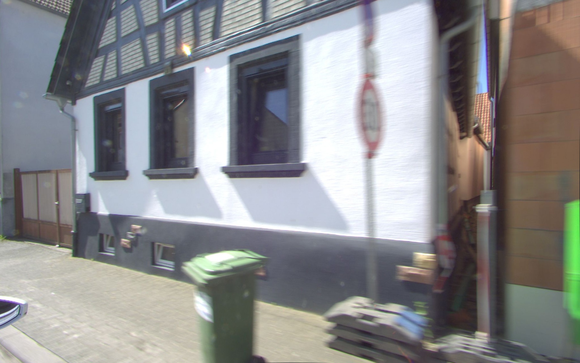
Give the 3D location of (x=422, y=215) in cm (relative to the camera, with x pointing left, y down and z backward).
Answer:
(-124, 26, -279)

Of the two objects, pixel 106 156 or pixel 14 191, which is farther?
pixel 14 191

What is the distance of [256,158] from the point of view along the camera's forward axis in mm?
3942

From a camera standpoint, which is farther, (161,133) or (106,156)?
(106,156)

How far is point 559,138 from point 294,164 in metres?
2.44

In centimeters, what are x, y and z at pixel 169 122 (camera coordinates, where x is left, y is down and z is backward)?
(203, -104, -499)

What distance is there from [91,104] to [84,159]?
3.70 feet

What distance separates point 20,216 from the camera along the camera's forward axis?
8540mm

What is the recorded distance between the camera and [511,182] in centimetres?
307

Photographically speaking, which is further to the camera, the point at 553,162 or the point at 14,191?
the point at 14,191

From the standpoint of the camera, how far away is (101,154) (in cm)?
588

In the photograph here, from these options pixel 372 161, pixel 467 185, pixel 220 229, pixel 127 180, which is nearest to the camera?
pixel 372 161

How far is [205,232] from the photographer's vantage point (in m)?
4.24

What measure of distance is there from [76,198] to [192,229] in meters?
3.59

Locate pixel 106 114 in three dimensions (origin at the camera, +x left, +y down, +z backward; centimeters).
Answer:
(365, -139, -588)

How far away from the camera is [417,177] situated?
2.77m

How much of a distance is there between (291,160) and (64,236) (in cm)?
676

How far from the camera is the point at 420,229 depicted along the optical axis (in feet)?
9.13

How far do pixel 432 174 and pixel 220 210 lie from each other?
271 cm

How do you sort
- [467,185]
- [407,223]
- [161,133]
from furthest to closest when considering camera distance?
[467,185]
[161,133]
[407,223]

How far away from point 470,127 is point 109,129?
10363 mm

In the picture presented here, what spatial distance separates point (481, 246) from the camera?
7.16 metres

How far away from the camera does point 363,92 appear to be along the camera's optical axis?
2.32 metres
